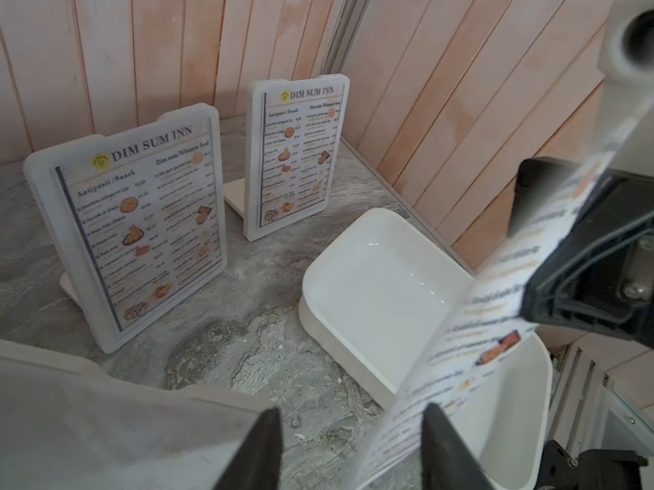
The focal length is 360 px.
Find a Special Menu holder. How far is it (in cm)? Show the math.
Location: (128, 191)
Opposite edges: (59, 256), (222, 204)
Size in the image = √((222 − 59)² + (256 − 204)²) = 171 px
True size ≈ 16.1 cm
Depth = focal length × true size / size in the image = 360 × 16.1 / 171 = 33.9 cm
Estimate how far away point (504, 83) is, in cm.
61.1
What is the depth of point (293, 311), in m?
0.495
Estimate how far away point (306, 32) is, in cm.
70.3
